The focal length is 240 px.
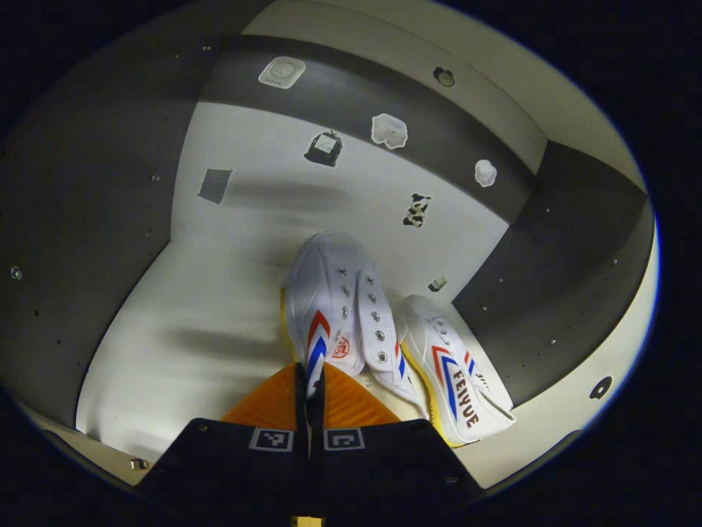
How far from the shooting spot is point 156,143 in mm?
114

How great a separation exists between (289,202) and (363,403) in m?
0.226

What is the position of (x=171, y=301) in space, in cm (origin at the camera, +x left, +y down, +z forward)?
(15.7, 3.8, 16.0)

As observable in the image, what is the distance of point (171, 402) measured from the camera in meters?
0.092

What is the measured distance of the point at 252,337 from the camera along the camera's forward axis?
178 millimetres

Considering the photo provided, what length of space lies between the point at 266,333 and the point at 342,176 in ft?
0.642

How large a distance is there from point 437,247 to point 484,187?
12.6 cm

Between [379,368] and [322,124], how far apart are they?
0.813ft

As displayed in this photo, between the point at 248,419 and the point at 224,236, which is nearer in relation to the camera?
the point at 248,419

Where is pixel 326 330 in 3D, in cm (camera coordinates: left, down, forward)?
(1.4, 4.6, 13.4)

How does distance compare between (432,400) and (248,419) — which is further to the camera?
(432,400)

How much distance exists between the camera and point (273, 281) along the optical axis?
25.6 centimetres

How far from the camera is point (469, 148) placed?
0.240 metres

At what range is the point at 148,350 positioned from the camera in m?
0.112

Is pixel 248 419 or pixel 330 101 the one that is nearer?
pixel 248 419

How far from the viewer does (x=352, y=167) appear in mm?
233

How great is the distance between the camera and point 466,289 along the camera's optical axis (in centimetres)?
40.8

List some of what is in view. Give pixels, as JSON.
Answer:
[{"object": "dark side panel", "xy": [559, 293]}]
